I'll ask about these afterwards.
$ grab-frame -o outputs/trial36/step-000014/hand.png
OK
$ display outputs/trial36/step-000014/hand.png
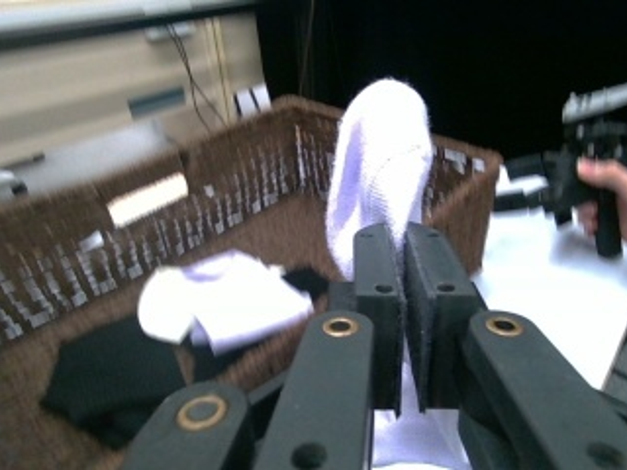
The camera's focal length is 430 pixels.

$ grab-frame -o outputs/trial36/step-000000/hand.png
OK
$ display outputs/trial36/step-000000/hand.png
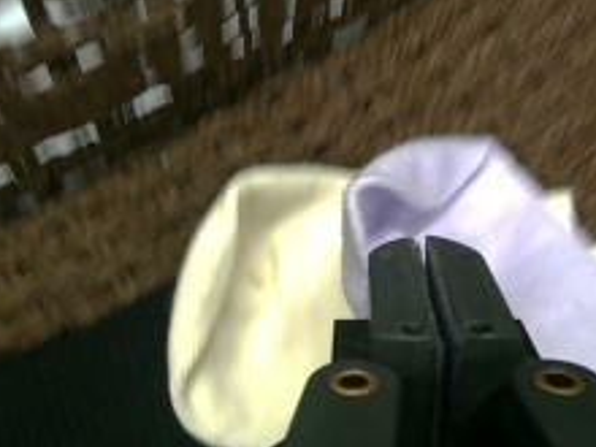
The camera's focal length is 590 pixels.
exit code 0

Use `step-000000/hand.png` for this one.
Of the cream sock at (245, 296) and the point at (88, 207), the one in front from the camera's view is the cream sock at (245, 296).
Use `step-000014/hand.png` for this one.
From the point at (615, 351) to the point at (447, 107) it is 1.2 meters.
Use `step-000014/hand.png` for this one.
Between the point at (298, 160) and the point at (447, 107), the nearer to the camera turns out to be the point at (298, 160).
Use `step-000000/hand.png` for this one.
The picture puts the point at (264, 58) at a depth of 0.2 meters.
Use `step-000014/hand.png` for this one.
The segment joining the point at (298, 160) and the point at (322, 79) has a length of 1.2 meters.
